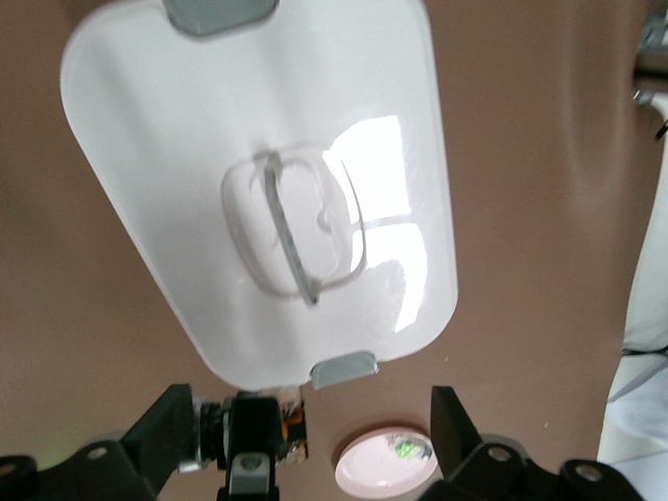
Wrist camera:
- Do we move right or left to line up with the switch at column 294, row 423?
= left
- How far must the end effector move forward until its tips are level with the switch at column 294, row 423 (centimetres)? No need to be exact. Leave out the unit.
= 9
- For pointing straight at the switch at column 294, row 423, is the needed shift up or down in the camera frame?
= down
